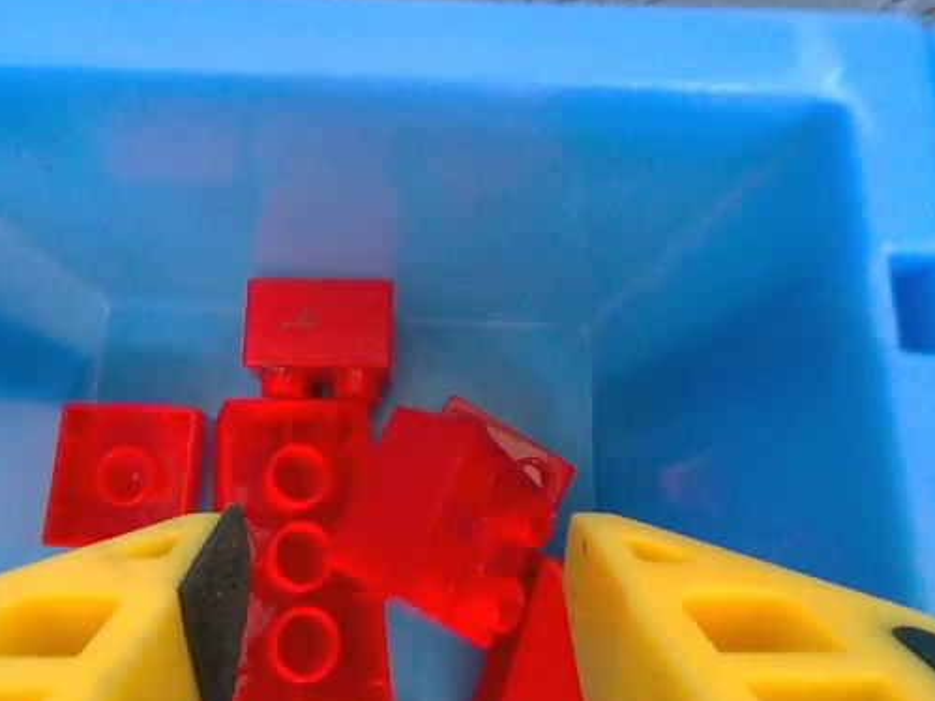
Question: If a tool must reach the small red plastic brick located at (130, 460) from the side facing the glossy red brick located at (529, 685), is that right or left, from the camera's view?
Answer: right

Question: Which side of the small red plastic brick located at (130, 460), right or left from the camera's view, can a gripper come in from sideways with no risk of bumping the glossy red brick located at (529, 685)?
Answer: left

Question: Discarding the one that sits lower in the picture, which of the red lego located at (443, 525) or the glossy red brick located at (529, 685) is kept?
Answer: the red lego

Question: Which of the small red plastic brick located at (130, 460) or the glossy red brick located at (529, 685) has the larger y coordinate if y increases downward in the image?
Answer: the glossy red brick

